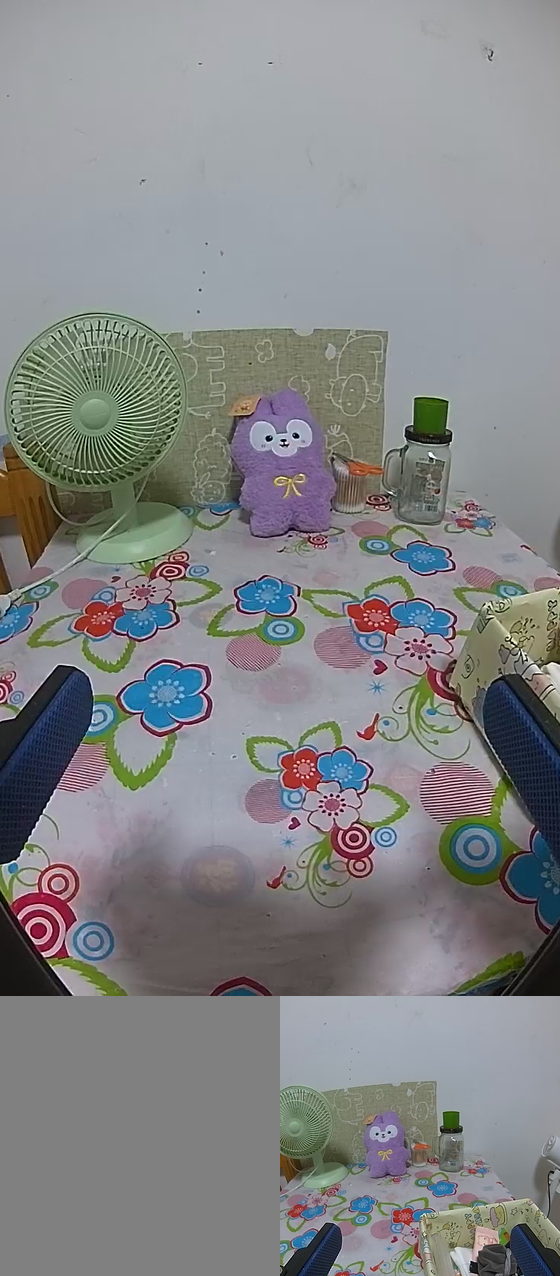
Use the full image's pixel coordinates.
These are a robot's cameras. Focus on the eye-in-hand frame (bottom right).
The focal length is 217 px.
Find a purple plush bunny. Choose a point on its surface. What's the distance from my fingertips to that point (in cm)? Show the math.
Where the fingertips would meet: at (427, 1224), depth ≈ 12.9 cm
Purple plush bunny: at (386, 1145), depth ≈ 66.0 cm
Ahead = object depth − fingertip depth = 66.0 − 12.9 = 53.1 cm
Right of the fingertips ≈ -12.2 cm
Down from the fingertips ≈ -9.8 cm
Distance = √(ahead² + right² + down²) = √(53.1² + (-12.2)² + (-9.8)²) = 55.4 cm
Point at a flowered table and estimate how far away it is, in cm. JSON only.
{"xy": [371, 1241], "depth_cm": 40.9}
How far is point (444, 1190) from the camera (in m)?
0.581
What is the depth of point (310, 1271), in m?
0.075
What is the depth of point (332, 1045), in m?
0.622
